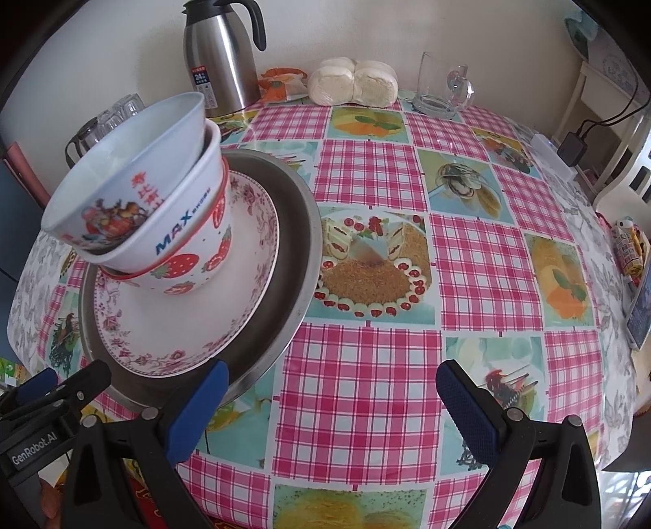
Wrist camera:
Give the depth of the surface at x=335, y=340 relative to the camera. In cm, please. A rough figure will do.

19 centimeters.

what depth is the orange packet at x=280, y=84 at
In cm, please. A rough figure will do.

33 centimeters.

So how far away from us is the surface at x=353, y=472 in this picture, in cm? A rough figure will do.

14 centimeters.

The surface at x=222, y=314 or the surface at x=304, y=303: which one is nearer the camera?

The surface at x=304, y=303.

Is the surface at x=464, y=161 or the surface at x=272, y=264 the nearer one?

The surface at x=272, y=264.

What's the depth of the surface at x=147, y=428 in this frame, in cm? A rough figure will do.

5 centimeters.

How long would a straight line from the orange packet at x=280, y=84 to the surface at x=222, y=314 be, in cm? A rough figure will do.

41 centimeters.

